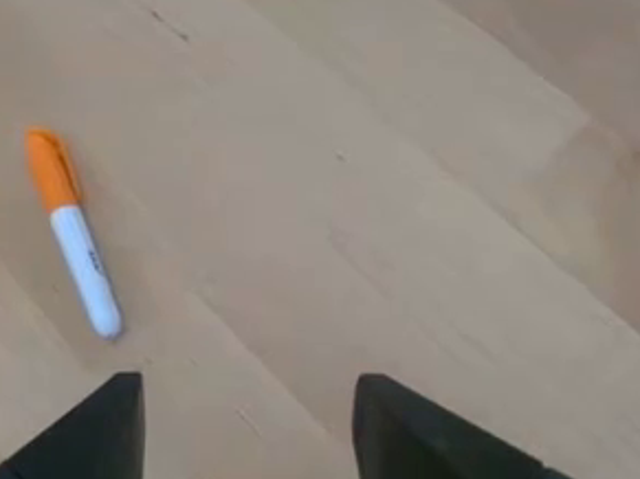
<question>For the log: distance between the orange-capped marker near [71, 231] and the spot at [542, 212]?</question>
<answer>It's about 0.167 m.</answer>
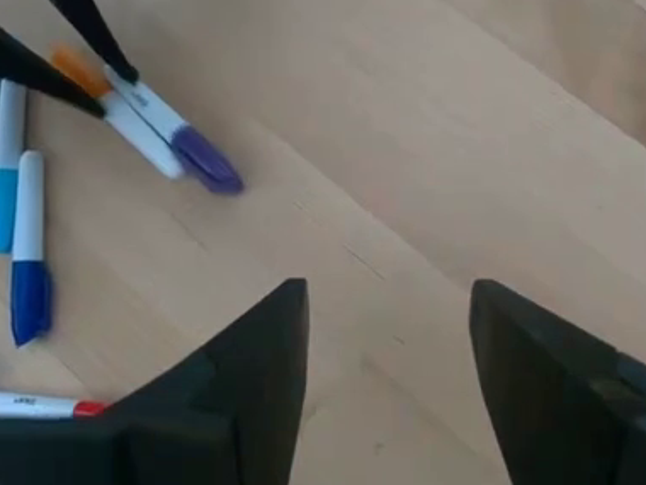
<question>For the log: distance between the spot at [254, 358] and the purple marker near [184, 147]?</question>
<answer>It's about 0.190 m.</answer>
